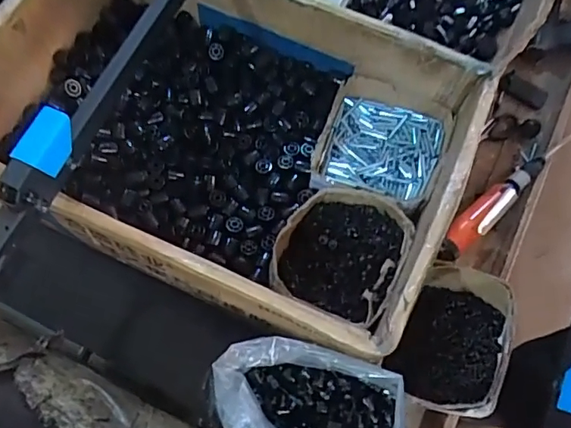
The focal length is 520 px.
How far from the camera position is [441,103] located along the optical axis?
64.4 centimetres

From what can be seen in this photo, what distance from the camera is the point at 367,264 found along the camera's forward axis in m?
0.61

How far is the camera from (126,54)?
2.234ft

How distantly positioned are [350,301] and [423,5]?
1.560 feet

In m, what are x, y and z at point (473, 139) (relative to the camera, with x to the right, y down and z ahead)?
(0.189, -0.075, 0.528)

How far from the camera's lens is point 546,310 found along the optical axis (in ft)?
4.69

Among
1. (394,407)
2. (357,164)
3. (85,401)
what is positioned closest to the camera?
(85,401)

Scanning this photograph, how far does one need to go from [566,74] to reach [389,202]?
43.4cm

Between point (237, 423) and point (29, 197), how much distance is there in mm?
260

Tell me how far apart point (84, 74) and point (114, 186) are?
0.17 metres

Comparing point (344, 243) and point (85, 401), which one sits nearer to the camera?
point (85, 401)

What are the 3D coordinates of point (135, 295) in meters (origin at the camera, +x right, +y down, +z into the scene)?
(-0.197, 0.107, 0.673)

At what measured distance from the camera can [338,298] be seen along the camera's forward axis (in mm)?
597

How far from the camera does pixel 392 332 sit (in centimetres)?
45.1

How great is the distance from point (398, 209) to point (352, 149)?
0.426 ft

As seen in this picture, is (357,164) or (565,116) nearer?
(357,164)

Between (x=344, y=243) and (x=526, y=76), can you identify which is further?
(x=526, y=76)

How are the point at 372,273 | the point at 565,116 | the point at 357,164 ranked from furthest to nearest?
the point at 565,116, the point at 357,164, the point at 372,273

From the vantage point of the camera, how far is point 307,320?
1.505 ft

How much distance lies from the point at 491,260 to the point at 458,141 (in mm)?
204

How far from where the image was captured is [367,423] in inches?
18.91

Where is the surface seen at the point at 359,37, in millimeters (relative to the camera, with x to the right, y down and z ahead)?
(87, -207, 617)

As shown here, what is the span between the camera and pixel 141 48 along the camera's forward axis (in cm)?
70.6
